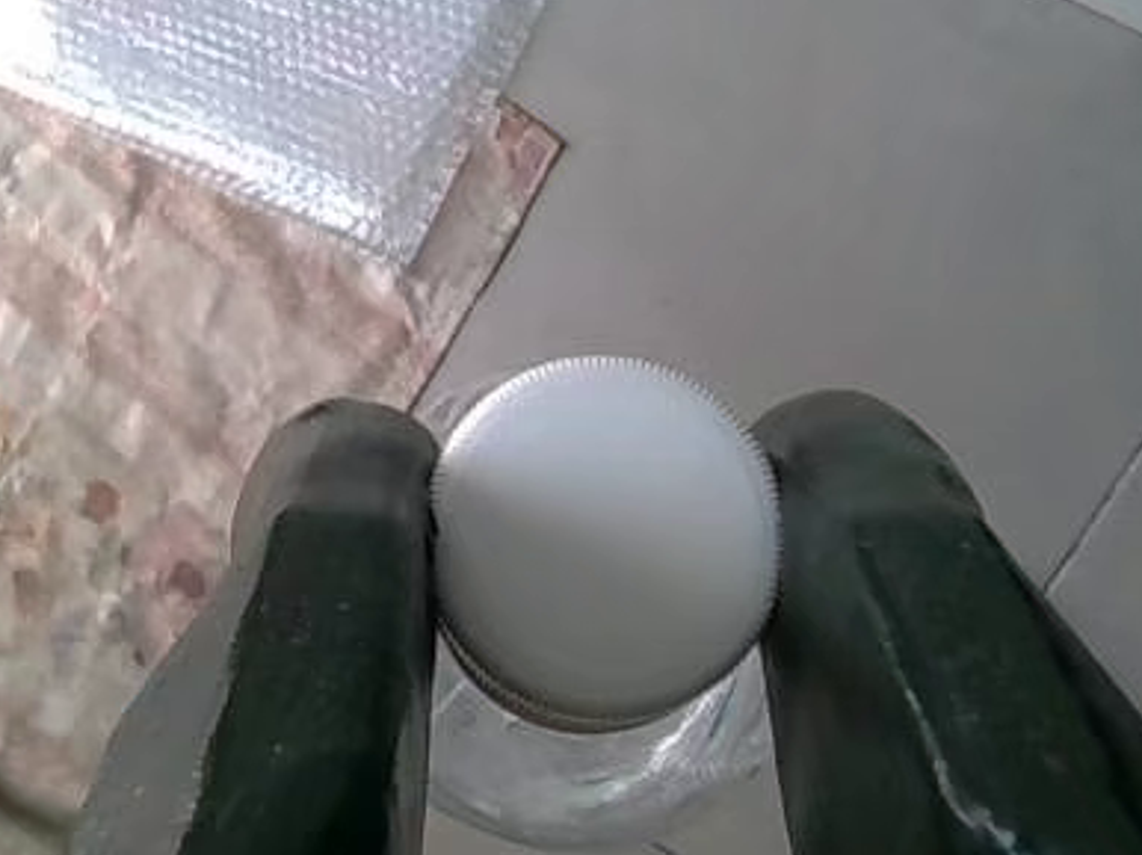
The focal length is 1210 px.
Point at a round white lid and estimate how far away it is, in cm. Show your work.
Pixel: (602, 495)
Edge pixels: (605, 359), (605, 726)
Span in the image = 726 - 359 = 367 px
True span ~ 2.6 cm
Distance from the camera = focal length * true span / span in the image = 1210 * 2.6 / 367 = 8.6 cm
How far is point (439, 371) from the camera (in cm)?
68.5
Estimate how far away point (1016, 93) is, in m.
0.62
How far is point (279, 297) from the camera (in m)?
0.70
